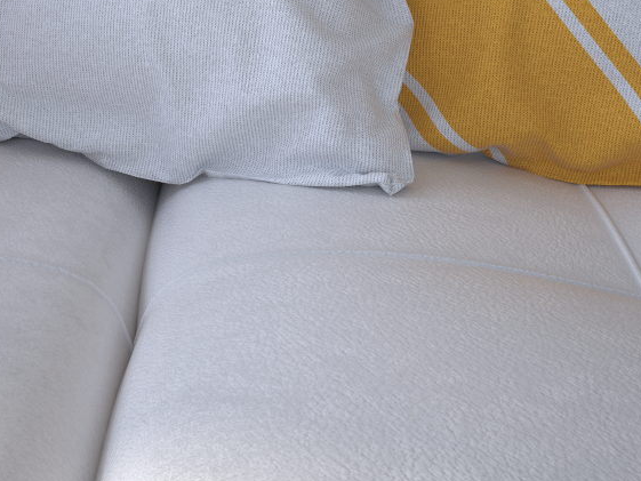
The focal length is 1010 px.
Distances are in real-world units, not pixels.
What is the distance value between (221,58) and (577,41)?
326 mm

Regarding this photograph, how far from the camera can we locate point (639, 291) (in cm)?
84

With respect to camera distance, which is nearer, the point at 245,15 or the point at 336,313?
the point at 336,313

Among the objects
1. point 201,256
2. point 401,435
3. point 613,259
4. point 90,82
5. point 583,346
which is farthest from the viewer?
point 90,82

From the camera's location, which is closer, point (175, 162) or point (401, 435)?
point (401, 435)

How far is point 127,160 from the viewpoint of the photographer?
39.3 inches

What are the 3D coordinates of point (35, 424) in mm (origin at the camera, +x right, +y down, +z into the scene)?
(-170, 110, 593)

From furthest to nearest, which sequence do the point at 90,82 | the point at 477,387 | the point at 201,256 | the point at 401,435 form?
the point at 90,82, the point at 201,256, the point at 477,387, the point at 401,435

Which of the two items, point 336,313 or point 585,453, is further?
point 336,313

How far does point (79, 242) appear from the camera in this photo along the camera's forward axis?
33.3 inches

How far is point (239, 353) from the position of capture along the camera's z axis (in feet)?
2.11

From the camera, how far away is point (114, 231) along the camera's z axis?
91cm

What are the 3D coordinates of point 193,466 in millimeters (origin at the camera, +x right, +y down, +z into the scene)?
(-67, 120, 535)

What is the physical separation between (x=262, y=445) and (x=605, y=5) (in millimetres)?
585

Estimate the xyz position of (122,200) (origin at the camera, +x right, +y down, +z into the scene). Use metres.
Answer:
(-0.19, -0.04, 0.98)

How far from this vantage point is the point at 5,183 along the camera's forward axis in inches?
36.1

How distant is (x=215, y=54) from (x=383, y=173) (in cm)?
19

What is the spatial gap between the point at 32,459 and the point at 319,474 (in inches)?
6.6

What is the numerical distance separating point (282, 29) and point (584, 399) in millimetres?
447

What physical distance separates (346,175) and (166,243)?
173 millimetres

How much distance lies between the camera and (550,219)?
91 centimetres

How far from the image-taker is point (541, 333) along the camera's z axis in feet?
2.22

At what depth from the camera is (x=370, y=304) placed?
0.70 metres
